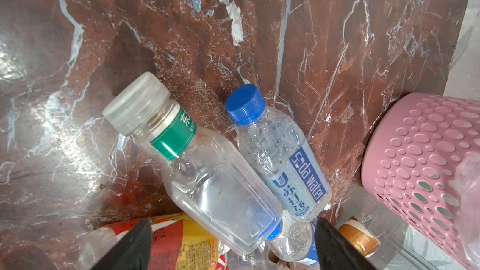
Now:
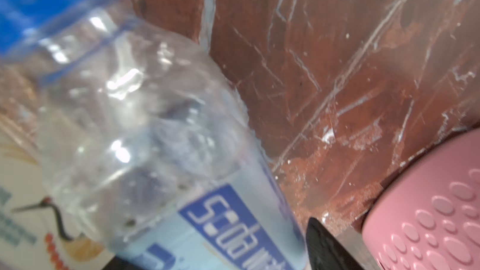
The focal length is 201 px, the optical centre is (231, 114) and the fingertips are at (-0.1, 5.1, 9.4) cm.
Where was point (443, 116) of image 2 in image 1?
[382, 95]
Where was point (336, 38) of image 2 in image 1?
[322, 73]
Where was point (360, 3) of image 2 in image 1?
[328, 57]
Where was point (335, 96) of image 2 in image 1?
[327, 97]
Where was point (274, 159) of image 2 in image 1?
[306, 136]
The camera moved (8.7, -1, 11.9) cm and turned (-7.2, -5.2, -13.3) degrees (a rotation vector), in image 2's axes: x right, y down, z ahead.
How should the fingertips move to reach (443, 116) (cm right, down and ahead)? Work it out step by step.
Same point in image 1: (382, 95)
Lens distortion: small, but non-square pixels can throw off triangulation
Estimated depth ~ 17.6 cm
Right of the camera ~ 18.7 cm
Down from the camera ~ 0.1 cm
From the fingertips = (right, down, depth) - fingertips = (18.7, 0.1, 17.6) - (-0.1, 5.1, 9.4) = (18.8, -5.0, 8.2) cm
Is that point where the fingertips would close? no
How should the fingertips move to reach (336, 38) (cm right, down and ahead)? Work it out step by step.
Same point in image 1: (322, 73)
Lens distortion: small
Corrected for the turn = (322, 73) rotated by (7.2, 5.2, 13.3) degrees = (359, 70)
Disparity in y = 70 - 38 = 32 px
Pixels from centre = 70 - 114 = -44 px
Depth = (focal length * move down - pixels from centre * move ahead) / disparity = (201 * (-1) - (-44) * 11.9) / 32 = (-201 - (-523.6)) / 32 = 322.6 / 32 = 10.1 cm
Right of the camera ~ 5.3 cm
Down from the camera ~ -3.6 cm
From the fingertips = (right, down, depth) - fingertips = (5.3, -3.6, 10.1) - (-0.1, 5.1, 9.4) = (5.4, -8.7, 0.7) cm
Is that point where the fingertips would close? no
